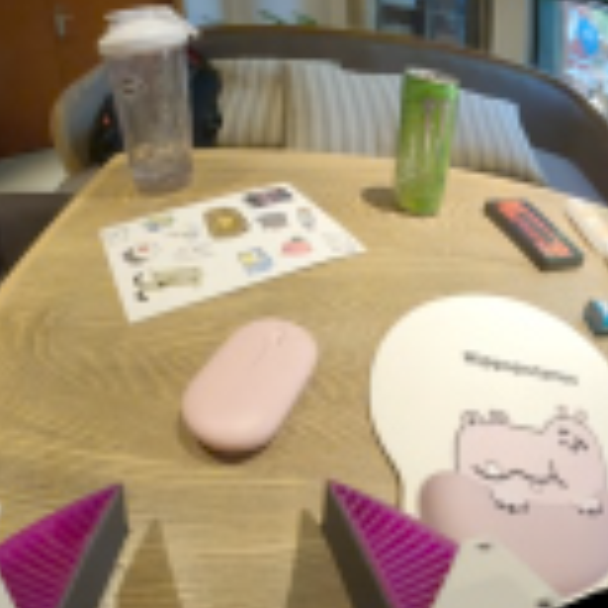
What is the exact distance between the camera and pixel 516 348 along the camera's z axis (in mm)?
305

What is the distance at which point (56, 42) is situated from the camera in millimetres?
2325

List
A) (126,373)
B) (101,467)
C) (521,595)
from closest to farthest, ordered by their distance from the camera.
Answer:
(521,595) < (101,467) < (126,373)

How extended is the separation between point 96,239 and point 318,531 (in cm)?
34.4

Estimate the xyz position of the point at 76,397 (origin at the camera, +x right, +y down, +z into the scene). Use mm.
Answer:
(-147, 62, 251)

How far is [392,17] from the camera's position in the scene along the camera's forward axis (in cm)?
219.7

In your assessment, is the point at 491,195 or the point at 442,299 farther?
the point at 491,195

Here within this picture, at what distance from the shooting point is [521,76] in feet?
4.12

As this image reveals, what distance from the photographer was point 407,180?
0.43 meters

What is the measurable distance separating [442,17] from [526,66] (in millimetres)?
1330

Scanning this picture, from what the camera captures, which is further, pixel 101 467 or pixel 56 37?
pixel 56 37

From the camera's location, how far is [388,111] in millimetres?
1132

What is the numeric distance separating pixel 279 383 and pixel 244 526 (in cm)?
8.5

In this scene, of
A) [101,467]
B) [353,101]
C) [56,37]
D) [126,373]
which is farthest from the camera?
[56,37]

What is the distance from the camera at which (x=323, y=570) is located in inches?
7.26

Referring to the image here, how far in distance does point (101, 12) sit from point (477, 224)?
3.07 m

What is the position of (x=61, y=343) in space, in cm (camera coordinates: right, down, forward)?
(-17.9, 2.9, 28.6)

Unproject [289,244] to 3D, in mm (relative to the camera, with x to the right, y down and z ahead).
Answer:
(-12, -54, 391)

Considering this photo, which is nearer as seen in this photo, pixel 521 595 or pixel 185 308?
pixel 521 595

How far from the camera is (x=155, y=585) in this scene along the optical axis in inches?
6.67

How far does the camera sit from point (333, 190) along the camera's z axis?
481mm

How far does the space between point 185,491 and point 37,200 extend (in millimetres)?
635

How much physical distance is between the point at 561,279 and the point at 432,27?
8.393ft
